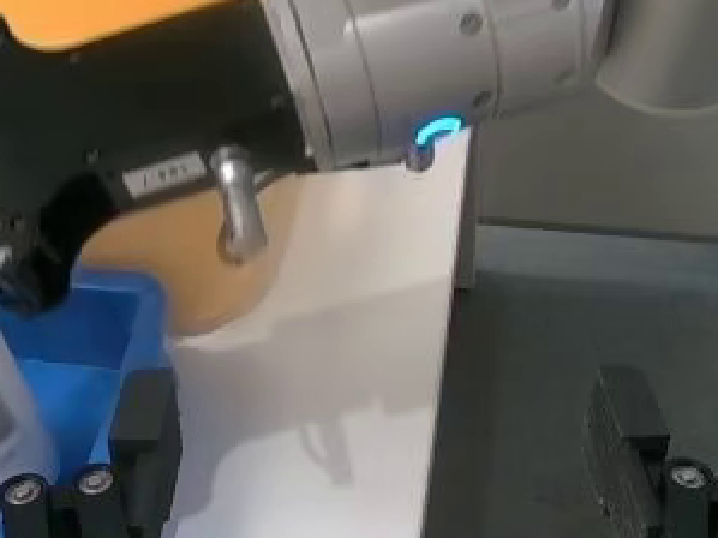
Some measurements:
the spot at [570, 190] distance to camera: 127 centimeters
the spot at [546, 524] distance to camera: 120 centimeters
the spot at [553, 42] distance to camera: 23 centimeters
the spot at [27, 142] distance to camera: 23 centimeters
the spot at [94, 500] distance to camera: 15 centimeters
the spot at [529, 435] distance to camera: 128 centimeters
